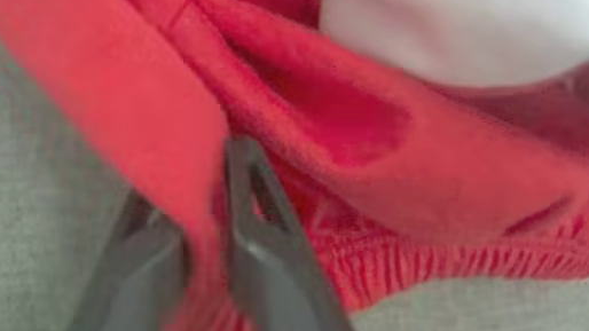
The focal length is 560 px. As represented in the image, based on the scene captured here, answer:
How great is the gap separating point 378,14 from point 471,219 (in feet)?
0.14

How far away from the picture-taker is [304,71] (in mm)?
109

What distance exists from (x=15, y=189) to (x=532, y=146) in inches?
3.95

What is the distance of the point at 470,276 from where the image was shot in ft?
0.52

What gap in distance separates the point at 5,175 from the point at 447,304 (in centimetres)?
11.0

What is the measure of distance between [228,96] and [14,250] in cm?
5.1

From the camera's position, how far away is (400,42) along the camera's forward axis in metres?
0.10

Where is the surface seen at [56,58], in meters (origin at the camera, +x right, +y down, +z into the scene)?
(-0.039, -0.018, 0.088)

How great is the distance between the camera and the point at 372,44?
106 mm

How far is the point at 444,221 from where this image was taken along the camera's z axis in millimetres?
116

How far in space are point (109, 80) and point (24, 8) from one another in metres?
0.02

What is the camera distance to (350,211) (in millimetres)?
129

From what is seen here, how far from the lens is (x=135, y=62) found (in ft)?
0.30

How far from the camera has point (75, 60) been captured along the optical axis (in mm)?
88

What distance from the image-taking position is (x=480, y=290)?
158 mm

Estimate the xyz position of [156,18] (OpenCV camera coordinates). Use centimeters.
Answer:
(-2.6, -2.9, 10.6)

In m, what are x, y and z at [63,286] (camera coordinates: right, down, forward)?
(-0.044, 0.024, 0.103)
